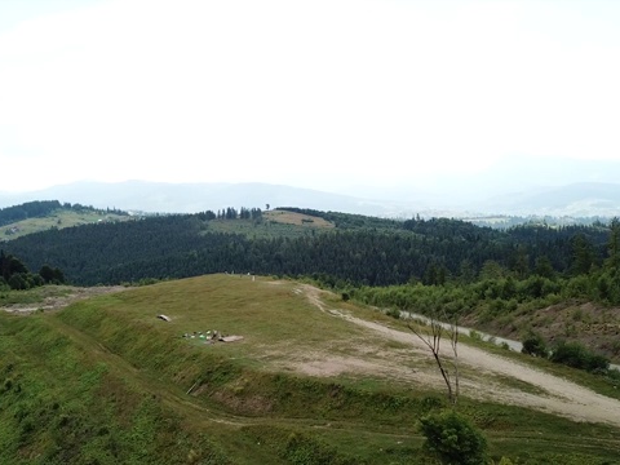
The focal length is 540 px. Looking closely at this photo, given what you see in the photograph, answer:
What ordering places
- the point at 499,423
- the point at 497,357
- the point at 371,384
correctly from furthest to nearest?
the point at 497,357
the point at 371,384
the point at 499,423

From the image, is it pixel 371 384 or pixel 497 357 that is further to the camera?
pixel 497 357

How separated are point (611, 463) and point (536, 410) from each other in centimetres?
699

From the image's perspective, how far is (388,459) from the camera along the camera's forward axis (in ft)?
89.6

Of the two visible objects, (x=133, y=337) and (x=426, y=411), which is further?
(x=133, y=337)

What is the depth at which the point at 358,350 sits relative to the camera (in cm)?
4675

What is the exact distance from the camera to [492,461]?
81.6 ft

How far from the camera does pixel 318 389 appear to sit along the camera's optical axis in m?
37.5

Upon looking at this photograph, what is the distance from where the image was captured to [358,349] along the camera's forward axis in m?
47.2

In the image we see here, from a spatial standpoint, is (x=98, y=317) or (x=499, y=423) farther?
(x=98, y=317)

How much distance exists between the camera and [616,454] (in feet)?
89.4

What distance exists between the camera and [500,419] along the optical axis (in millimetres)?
31644

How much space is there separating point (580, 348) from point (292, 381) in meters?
24.7

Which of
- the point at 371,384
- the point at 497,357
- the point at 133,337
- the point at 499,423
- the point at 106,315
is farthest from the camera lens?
the point at 106,315

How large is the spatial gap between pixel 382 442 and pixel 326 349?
1812 centimetres

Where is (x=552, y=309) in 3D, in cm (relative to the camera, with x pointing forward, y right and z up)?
(8114, 3475, -1115)

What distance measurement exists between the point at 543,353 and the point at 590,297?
115ft

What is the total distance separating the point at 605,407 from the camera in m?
34.5

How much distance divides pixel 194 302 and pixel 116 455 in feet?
126

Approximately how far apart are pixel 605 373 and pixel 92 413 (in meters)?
40.4

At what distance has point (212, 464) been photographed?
99.9 ft

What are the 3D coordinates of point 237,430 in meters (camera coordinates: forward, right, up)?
(33.75, -4.58, -12.42)

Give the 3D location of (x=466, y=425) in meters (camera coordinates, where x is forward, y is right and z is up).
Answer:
(23.91, 6.70, -8.32)
